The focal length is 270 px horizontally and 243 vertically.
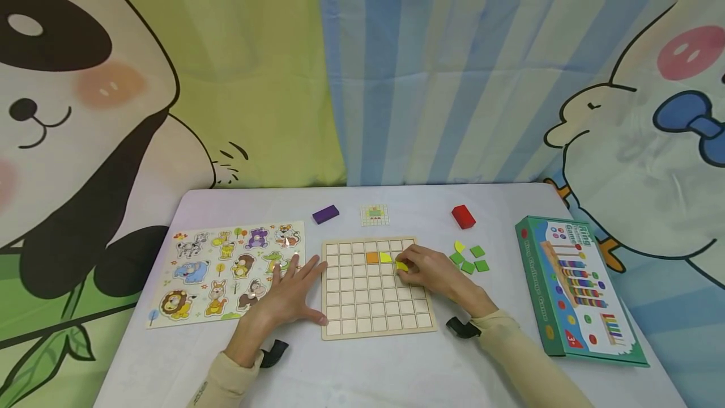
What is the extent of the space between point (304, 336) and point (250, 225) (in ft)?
0.999

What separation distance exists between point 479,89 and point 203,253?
2.268ft

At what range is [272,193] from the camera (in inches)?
28.07

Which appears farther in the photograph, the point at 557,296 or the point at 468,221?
the point at 468,221

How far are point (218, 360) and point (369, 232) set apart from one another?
1.246 ft

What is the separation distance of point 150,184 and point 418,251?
58.4cm

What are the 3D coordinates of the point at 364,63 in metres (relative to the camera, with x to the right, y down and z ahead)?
(-0.002, -0.249, 0.423)

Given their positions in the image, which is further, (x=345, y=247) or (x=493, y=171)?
(x=493, y=171)

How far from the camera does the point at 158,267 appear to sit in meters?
0.564

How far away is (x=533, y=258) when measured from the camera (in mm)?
571

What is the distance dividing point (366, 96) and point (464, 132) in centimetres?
26.1

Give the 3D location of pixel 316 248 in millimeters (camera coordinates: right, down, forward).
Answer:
(-111, 111, 601)

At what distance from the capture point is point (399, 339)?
0.502 metres

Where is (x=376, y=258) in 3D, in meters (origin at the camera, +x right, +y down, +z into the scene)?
(0.024, 0.134, 0.592)

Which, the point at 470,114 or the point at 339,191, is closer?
the point at 470,114

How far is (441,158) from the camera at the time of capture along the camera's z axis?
0.665m

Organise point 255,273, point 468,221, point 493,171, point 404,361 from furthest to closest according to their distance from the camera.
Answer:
1. point 493,171
2. point 468,221
3. point 255,273
4. point 404,361

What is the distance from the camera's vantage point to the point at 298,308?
1.502 feet

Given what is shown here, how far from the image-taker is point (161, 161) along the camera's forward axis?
0.560 m

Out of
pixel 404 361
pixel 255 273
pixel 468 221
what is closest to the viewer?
pixel 404 361

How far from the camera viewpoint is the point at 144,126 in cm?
50.8

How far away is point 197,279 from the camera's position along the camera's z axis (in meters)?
0.550

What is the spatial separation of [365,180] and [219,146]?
34.7cm
